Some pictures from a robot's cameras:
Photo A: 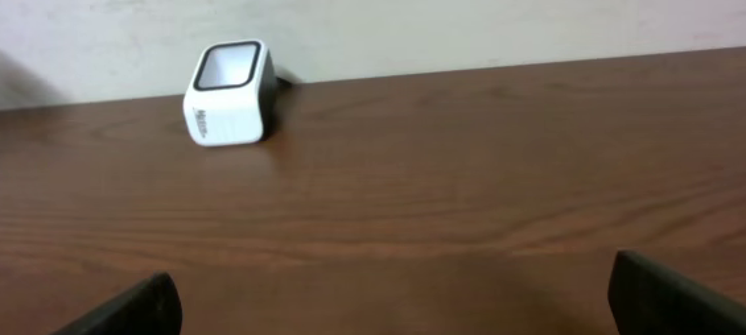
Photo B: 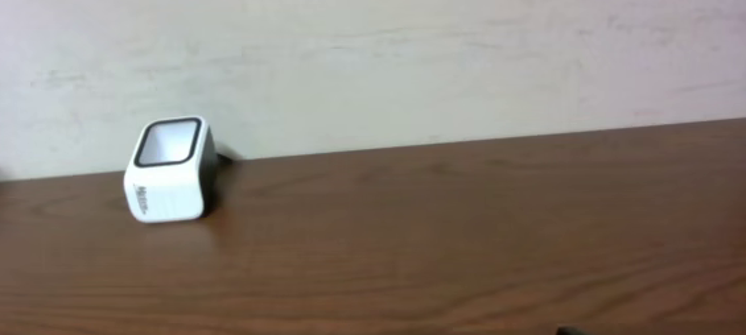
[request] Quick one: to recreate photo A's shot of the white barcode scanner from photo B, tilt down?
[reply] yes
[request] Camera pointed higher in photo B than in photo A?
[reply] yes
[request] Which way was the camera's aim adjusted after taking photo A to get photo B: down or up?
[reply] up
